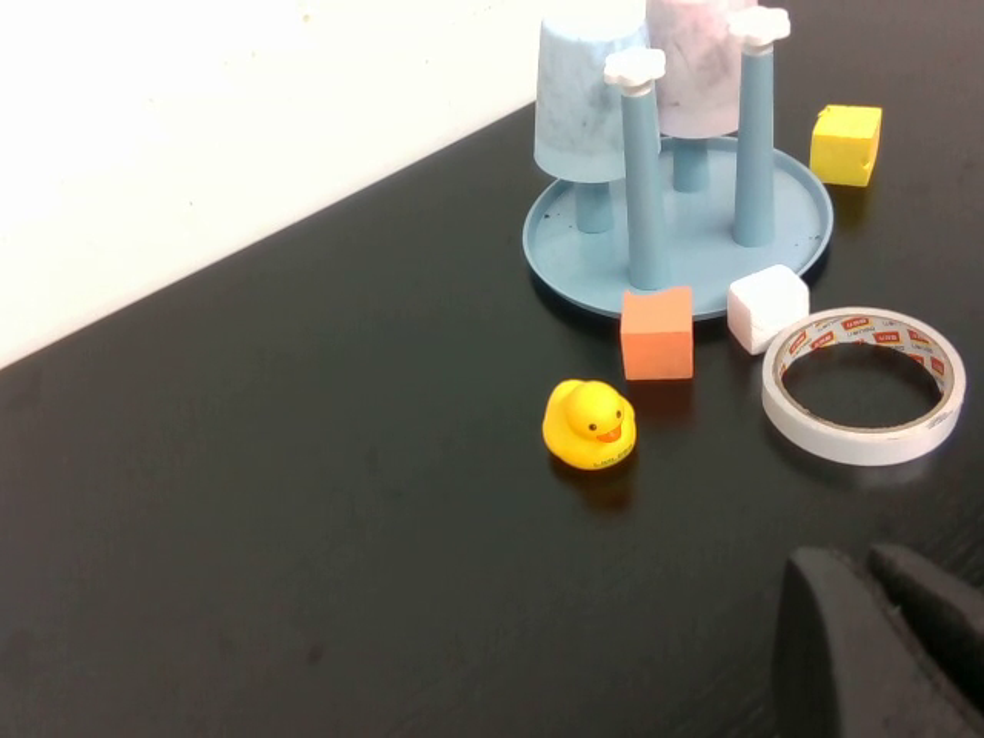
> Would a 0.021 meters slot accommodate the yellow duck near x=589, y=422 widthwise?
No
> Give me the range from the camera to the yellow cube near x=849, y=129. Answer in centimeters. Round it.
63 centimeters
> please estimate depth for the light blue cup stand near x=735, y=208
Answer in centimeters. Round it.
61 centimeters
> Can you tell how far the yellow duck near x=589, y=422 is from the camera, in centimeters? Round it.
48 centimeters
